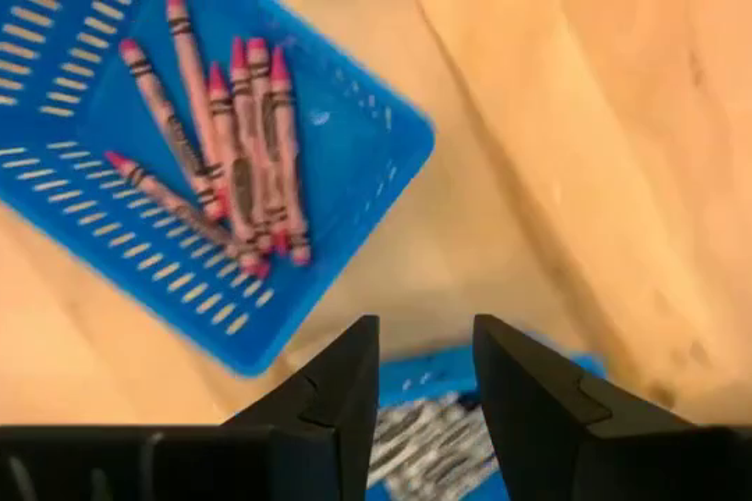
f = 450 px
How far do I shift left or right to line up with the pink crayon seen at 142,180? Report lengths in millimetres.

Looks like 123 millimetres to the left.

In order to align with the magenta crayon seen at 282,141, should the arm translate left or right?

Pretty sure it's left.

Give the vertical distance between the gripper's pointing direction and the magenta crayon seen at 282,141 in the hand-mounted camera view. Report lengths in millimetres.

33 millimetres up.

Q: Based on the wrist camera image, which vertical direction must the end effector shift to point directly at the pink crayon seen at 142,180?

Up from the camera's view.

How far ahead, along the approach direction, is the pink crayon seen at 142,180 from the gripper fingers? Report lengths in millimetres.

106 millimetres from the fingertips.

